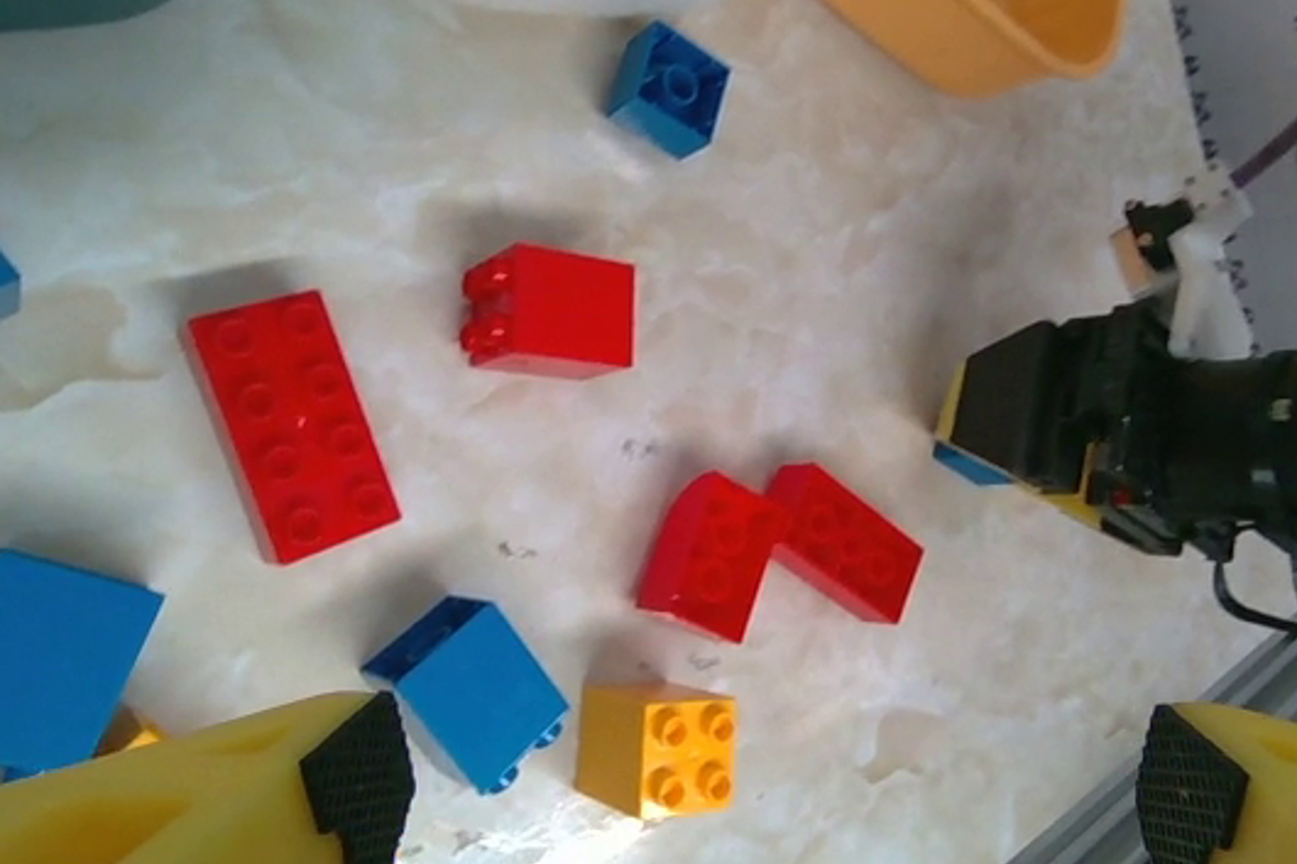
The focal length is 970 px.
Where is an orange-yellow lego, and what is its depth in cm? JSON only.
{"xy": [657, 750], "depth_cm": 26.8}
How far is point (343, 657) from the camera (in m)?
0.256
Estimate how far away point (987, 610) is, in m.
0.418
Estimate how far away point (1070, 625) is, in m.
0.454
